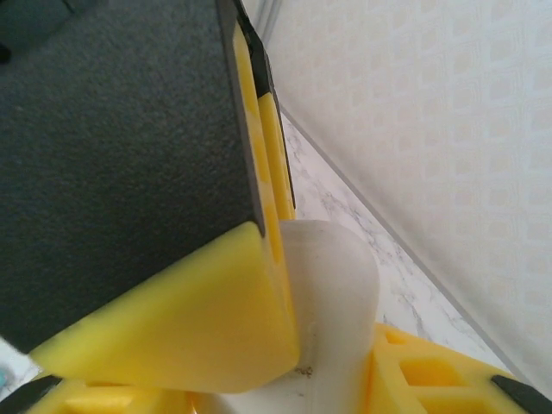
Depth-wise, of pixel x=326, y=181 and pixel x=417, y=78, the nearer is pixel x=417, y=78.
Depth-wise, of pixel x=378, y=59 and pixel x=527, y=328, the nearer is pixel x=527, y=328.
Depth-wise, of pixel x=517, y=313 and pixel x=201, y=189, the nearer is pixel x=201, y=189.
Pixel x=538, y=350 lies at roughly 47.4 centimeters from the camera.
